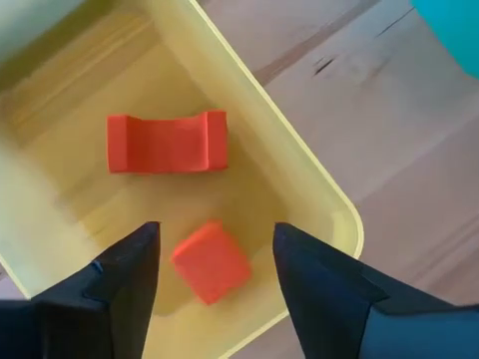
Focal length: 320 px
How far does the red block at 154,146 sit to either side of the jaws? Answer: Left by 3.0 centimeters
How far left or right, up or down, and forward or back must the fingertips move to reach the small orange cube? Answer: Left by 0.2 centimeters; down by 4.0 centimeters; forward by 4.8 centimeters
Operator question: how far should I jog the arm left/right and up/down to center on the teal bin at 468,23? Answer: Right by 13.1 centimeters; up by 7.6 centimeters
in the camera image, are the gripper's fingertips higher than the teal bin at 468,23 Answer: No
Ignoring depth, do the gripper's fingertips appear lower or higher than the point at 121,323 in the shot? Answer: Higher
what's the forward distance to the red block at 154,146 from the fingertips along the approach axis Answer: 6.8 centimeters
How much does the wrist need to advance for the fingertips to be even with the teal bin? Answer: 8.6 centimeters
